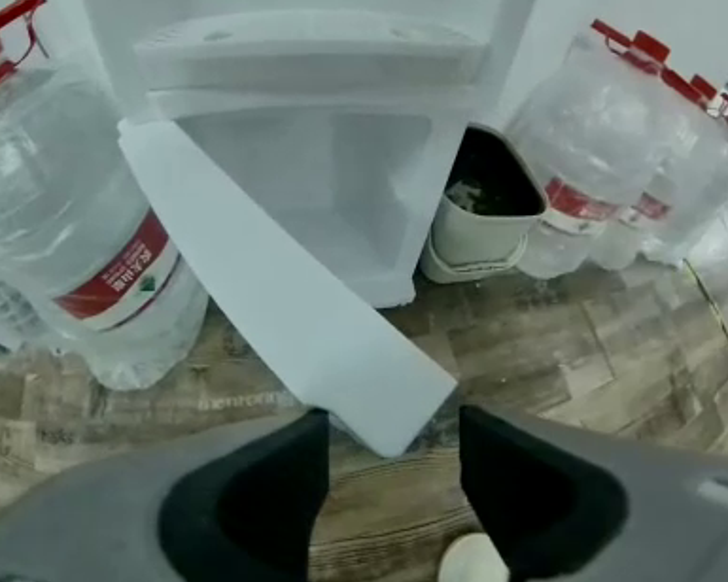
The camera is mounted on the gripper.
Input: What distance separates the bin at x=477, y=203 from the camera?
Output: 47.2 centimeters
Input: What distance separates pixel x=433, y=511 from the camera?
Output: 38.1 centimeters
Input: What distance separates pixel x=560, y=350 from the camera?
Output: 51.1 centimeters
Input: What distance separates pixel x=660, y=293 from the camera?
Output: 58.8 centimeters
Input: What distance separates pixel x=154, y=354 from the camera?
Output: 42.4 centimeters
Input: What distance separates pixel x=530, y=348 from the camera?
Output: 51.3 centimeters
